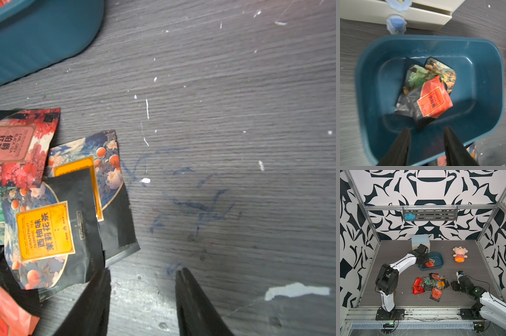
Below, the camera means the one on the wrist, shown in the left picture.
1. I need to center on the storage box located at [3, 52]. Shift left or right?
left
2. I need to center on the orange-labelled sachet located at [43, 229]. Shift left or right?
left
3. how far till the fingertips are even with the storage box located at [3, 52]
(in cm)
12.0
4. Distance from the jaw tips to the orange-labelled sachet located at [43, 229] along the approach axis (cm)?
4.5
